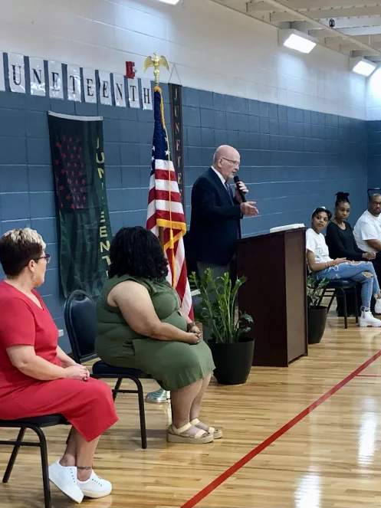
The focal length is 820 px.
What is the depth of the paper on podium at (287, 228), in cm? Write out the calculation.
Endpoints: (269, 230), (304, 224)
Real span ≈ 25.2 cm
Apparent span = sqrt((304 - 269)^2 + (230 - 224)^2) = 36 px
Distance = focal length * real span / apparent span = 820 * 25.2 / 36 = 574.0 cm
